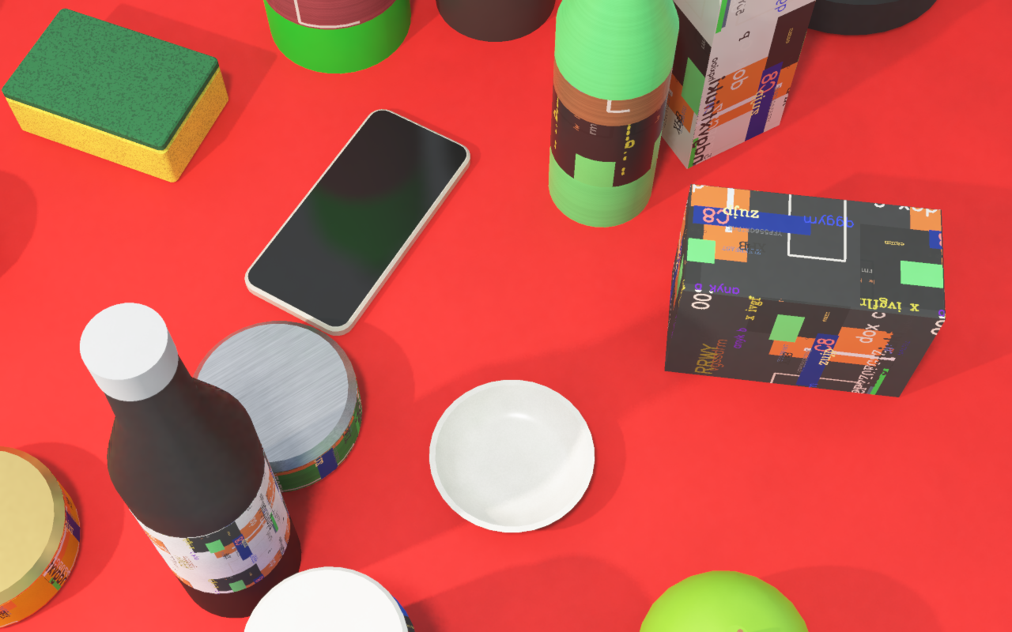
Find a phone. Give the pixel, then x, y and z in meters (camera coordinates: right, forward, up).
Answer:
(357,222), at (-0.083, 0.747, 0.053)

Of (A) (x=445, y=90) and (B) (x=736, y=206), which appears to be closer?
(B) (x=736, y=206)

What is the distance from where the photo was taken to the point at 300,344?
67.9 cm

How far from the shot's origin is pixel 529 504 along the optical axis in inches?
26.38

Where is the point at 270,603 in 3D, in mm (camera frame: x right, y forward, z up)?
(-95, 539, -117)

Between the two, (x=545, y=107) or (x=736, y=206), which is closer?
(x=736, y=206)

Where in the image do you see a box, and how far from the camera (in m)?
(805,290), 0.635 m

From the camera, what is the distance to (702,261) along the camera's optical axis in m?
0.642

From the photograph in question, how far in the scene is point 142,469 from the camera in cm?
50.8

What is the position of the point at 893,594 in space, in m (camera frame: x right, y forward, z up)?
(0.190, 0.652, -0.136)

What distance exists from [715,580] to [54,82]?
1.513 ft

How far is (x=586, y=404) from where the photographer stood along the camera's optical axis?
2.302ft

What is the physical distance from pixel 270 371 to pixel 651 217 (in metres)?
0.235

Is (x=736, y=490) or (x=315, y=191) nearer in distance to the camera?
(x=736, y=490)

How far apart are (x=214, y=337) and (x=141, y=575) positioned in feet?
0.442

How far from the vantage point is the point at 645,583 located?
0.655 meters

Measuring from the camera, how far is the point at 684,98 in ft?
2.413

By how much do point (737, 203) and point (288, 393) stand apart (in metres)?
0.242

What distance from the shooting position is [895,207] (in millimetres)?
657
